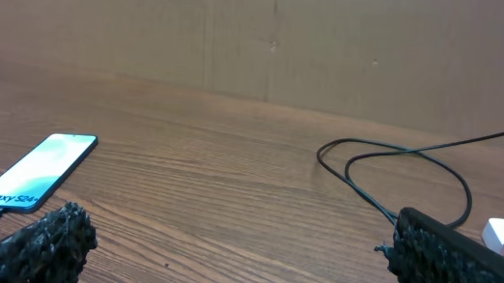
**How far in the gripper's pointing direction does the phone at 22,187 lie beyond the fingertips? I need it in cm. Number only.**
22.4

**Check: the phone at 22,187 lies to the left of the end effector? Return a boolean.**
true

